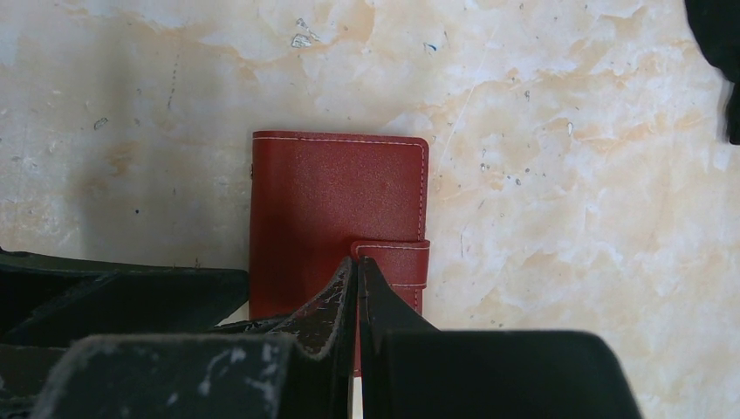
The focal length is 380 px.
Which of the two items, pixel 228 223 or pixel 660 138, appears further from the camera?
pixel 660 138

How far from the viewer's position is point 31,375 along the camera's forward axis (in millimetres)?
67

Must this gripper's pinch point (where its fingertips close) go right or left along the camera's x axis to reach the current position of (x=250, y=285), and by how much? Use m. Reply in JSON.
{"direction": "left", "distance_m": 0.047}

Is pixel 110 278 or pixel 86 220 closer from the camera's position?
pixel 110 278

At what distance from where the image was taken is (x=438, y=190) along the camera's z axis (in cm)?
18.2

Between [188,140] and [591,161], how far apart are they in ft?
0.646

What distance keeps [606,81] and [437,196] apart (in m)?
0.109

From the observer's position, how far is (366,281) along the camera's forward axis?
0.377 ft

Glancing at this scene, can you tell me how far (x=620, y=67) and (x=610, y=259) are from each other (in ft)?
0.340

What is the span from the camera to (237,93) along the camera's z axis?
6.16 inches

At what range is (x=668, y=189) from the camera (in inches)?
8.39

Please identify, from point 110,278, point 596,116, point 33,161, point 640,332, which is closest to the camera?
point 110,278

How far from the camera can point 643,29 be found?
0.638 ft

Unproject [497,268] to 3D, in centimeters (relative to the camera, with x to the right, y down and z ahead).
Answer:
(6.6, 2.9, 19.5)

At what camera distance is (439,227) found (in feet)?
0.606

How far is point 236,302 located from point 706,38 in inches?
10.75

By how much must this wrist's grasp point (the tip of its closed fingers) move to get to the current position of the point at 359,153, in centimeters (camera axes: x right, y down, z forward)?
(-0.1, -4.5, 0.7)

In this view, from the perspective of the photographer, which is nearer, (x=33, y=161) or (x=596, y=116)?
(x=33, y=161)

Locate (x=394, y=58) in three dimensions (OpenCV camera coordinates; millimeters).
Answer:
(11, -69, 169)

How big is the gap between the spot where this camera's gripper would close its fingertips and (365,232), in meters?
0.016

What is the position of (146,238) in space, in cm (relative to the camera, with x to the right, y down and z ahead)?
(-9.4, 1.1, 15.6)

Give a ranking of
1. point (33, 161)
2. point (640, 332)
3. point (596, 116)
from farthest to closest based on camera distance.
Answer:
1. point (640, 332)
2. point (596, 116)
3. point (33, 161)

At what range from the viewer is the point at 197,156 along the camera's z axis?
0.156 meters

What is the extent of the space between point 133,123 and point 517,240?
0.184 meters

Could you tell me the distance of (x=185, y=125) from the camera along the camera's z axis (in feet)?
0.504

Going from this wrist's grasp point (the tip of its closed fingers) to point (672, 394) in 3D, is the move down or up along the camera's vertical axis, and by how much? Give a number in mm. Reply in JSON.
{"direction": "down", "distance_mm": 96}

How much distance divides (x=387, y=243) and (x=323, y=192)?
34 mm
